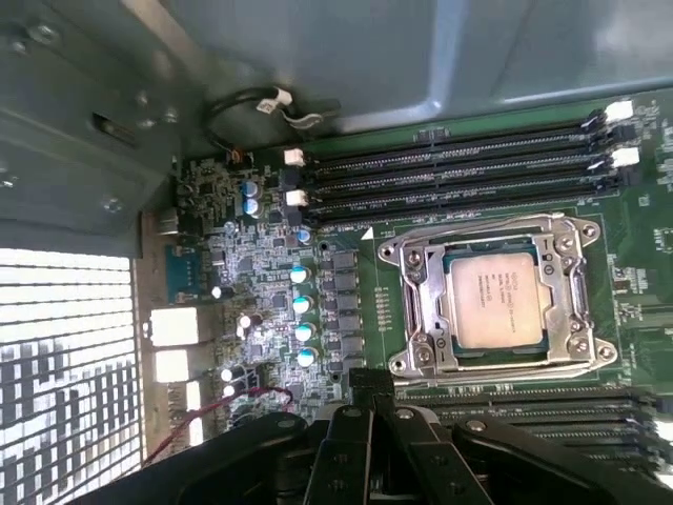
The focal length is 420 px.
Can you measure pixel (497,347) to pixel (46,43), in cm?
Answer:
Around 20.1cm.
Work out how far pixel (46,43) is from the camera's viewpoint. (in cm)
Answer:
Maybe 11.8cm.
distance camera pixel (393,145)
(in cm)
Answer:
Around 20.8cm.
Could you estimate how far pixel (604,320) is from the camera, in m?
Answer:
Depth: 0.189m.
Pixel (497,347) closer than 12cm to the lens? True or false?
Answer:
False.
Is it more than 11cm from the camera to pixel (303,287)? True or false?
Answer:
True.
